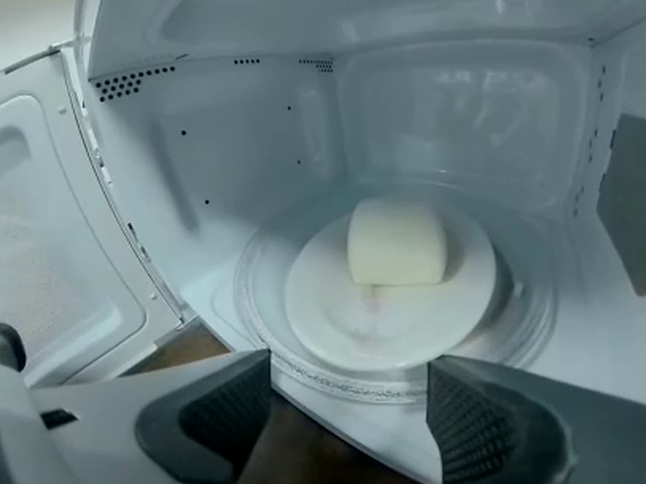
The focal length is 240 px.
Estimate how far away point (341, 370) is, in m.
0.12
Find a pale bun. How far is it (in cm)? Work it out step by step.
Pixel: (398, 241)
Edges: (347, 242), (446, 242)
Size in the image = 446 - 347 = 99 px
Real size ≈ 5.8 cm
Distance from the camera = focal length * real size / size in the image = 240 * 5.8 / 99 = 14.1 cm
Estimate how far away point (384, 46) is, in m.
0.21
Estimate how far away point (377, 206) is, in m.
0.16
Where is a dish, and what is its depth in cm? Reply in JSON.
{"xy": [325, 308], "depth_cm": 14.7}
